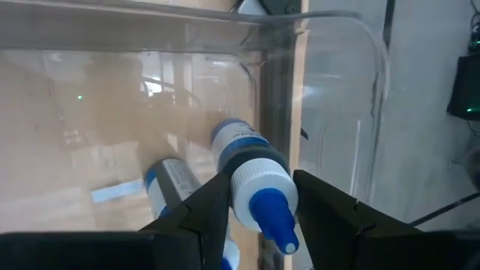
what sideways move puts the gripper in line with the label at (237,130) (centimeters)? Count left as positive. +1.3
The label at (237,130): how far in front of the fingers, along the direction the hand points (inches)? 1.3
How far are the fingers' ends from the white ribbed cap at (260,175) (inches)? 0.8
